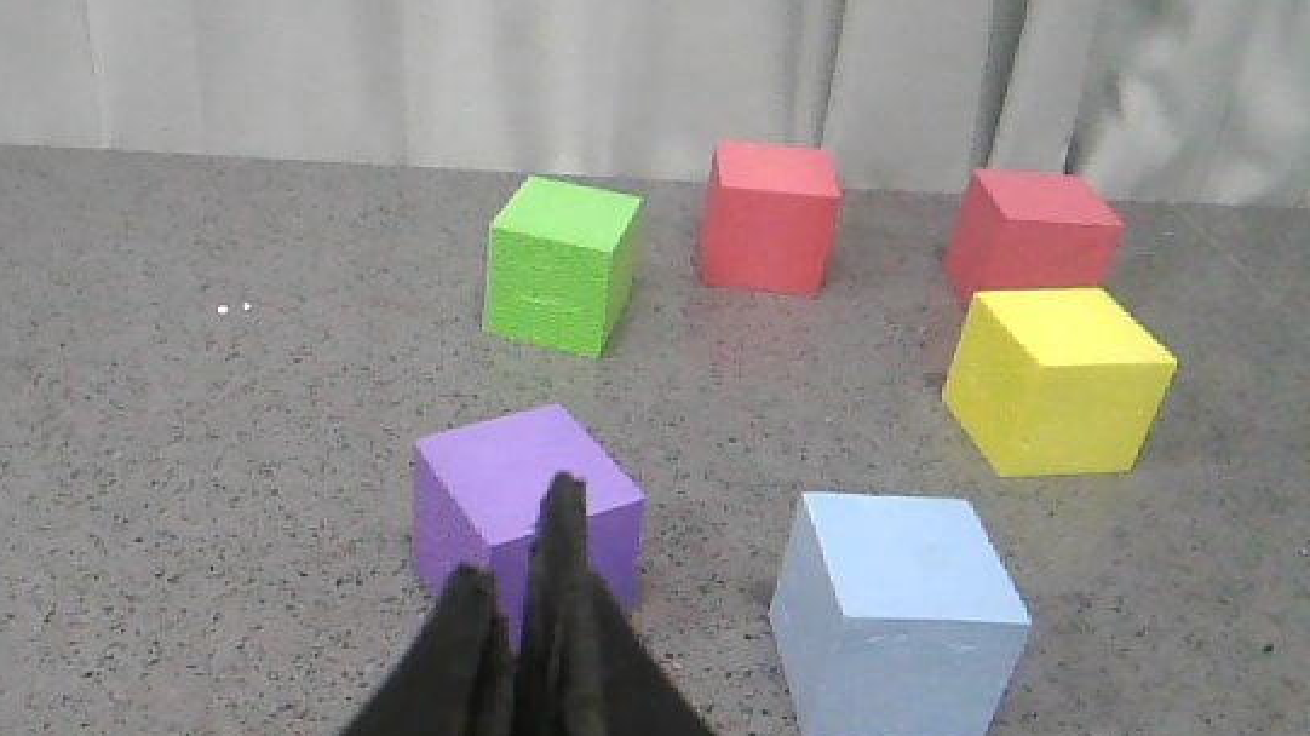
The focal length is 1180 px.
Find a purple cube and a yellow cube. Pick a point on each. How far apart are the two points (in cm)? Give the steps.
Purple cube: pixel (483, 475), depth ~ 40.4 cm
Yellow cube: pixel (1059, 378), depth ~ 49.1 cm
Gap in the image plane ~ 23.5 cm
Depth gap = 49.1 - 40.4 = 8.7 cm
Distance = sqrt(gap in the image plane**2 + depth gap**2) = sqrt(23.5**2 + 8.7**2) = 25.1 cm
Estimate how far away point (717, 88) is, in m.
0.726
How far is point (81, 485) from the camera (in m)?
0.477
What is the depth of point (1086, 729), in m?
0.408
